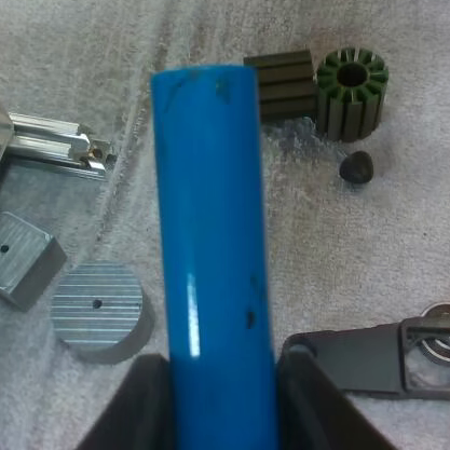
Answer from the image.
Operator: Sliding the ribbed round disc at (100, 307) straight sideways out of the frame, which way is the shorter trip, right or left?
Robot: Left.
Operator: Suppose the photo is turned upside down. Does the ribbed round disc end up nearer the top than the cylinder at (204, 105)?
Robot: Yes.
Operator: With equal real widths, which would appear wider in the image: the cylinder at (204, 105) or the ribbed round disc?
Robot: The cylinder.
Operator: With y measured upward from the image's bottom edge, which of the cylinder at (204, 105) or the ribbed round disc comes first when sorting by y descending?
Robot: The cylinder.
Operator: In this frame rotated by 180 degrees, is the cylinder at (204, 105) to the right or left of the ribbed round disc?
Robot: Left.
Operator: If you moved straight from the lens to each object at the same pace, which trip, to the ribbed round disc or the cylinder at (204, 105), would be slower?
Robot: The ribbed round disc.
